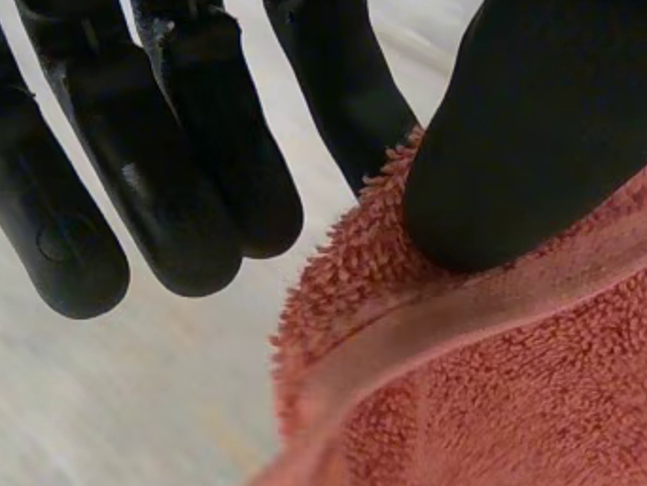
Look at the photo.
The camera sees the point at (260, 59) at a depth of 68.9cm.
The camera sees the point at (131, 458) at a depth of 57.4cm.
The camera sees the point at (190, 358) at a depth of 59.4cm.
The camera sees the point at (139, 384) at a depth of 59.7cm.
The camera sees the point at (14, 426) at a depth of 61.3cm.
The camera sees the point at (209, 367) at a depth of 58.7cm.
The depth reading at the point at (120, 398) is 59.7cm.
